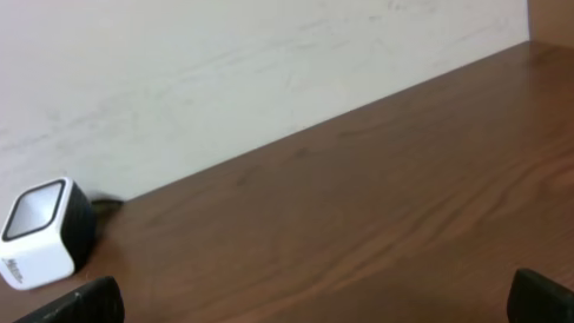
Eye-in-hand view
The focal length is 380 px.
Can you tell how far the scanner @ (41,233) is from the camera? No need to be exact. Answer in a sentence.
Answer: Measured from the camera, the scanner @ (41,233) is 46 cm away.
Which sits in front relative to the camera, the spot at pixel (263,176) or the spot at pixel (116,300)? Answer in a sentence.
Answer: For the spot at pixel (263,176) versus the spot at pixel (116,300), closer to the camera is the spot at pixel (116,300).
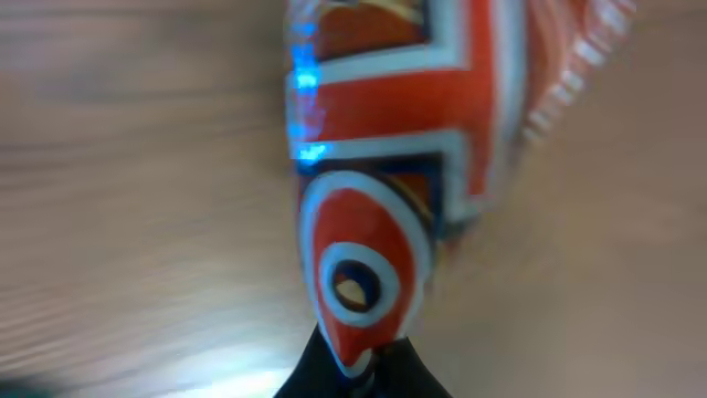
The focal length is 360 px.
Can you tell how far the spot at pixel (274,203) is from the camera? No need to be exact. Answer in a sentence.
Answer: Measured from the camera, the spot at pixel (274,203) is 26 cm away.
Which sits in front relative to the camera, the spot at pixel (608,233) or the spot at pixel (262,174)? Answer in a sentence.
Answer: For the spot at pixel (608,233) versus the spot at pixel (262,174), closer to the camera is the spot at pixel (262,174).
